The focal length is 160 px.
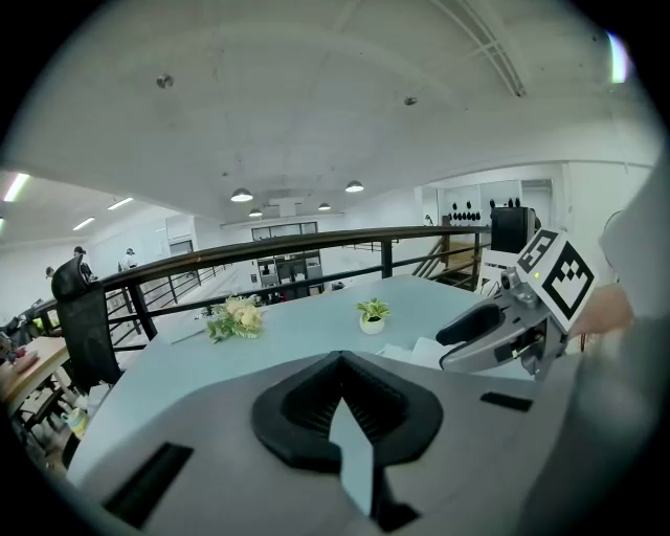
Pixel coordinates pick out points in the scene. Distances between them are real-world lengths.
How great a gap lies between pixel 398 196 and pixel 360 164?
62.72 inches

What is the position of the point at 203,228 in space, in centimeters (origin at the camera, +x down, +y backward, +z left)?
(-136.3, -411.3, 435.4)

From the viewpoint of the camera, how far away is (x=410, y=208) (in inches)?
160.04

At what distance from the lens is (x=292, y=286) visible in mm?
752

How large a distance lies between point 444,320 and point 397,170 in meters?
4.520

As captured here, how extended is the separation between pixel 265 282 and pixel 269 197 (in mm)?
3531

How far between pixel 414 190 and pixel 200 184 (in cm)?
584.4

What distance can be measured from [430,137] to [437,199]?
82.80 inches

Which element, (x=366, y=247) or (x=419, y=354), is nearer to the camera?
(x=419, y=354)

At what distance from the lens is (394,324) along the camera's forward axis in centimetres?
40.9

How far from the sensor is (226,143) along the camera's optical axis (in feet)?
7.821

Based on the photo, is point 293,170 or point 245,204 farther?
point 245,204

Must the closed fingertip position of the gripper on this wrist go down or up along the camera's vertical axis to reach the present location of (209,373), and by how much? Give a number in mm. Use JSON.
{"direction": "down", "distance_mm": 171}

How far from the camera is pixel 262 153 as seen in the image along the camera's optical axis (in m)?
3.135

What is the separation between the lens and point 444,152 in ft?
8.043

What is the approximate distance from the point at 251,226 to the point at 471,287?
685.6 centimetres

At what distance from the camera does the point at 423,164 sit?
9.843ft

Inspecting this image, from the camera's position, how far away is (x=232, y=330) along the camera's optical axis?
38.3 cm

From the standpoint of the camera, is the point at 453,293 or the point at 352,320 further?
the point at 453,293

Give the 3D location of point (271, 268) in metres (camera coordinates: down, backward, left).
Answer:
(-0.097, -6.672, 2.943)

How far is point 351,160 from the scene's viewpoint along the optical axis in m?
4.197

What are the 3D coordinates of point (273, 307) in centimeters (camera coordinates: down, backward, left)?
(14.2, -57.9, 25.0)

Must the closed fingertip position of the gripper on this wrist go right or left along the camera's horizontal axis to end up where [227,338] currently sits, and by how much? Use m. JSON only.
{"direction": "left", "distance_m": 0.326}

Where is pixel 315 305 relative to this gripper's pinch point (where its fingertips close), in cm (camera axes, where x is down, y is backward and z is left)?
(7.5, -46.5, 9.2)

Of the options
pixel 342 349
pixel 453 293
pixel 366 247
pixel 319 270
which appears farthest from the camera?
pixel 319 270

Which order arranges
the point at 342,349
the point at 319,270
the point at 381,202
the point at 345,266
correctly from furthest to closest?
the point at 319,270 → the point at 345,266 → the point at 381,202 → the point at 342,349

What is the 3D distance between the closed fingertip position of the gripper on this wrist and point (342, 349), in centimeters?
25.6
